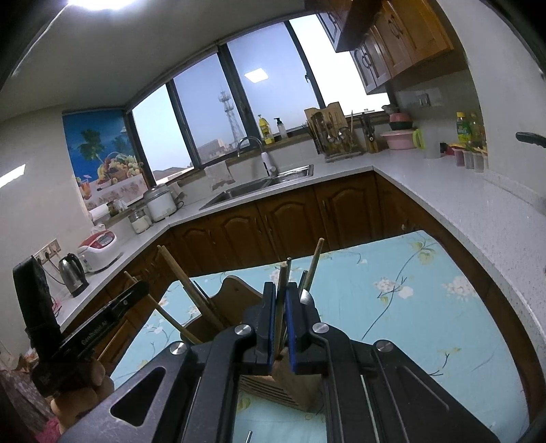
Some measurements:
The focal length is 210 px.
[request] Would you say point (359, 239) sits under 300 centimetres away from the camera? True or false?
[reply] True.
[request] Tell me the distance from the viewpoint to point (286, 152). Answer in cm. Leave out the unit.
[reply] 158.5
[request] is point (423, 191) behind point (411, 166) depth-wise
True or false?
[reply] False.
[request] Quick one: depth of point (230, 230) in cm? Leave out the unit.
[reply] 135.4
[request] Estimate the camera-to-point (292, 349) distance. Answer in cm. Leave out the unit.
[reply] 7.3
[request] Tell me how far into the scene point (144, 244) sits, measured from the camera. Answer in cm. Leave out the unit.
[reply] 116.8
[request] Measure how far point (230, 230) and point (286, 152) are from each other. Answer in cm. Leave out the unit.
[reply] 76.6
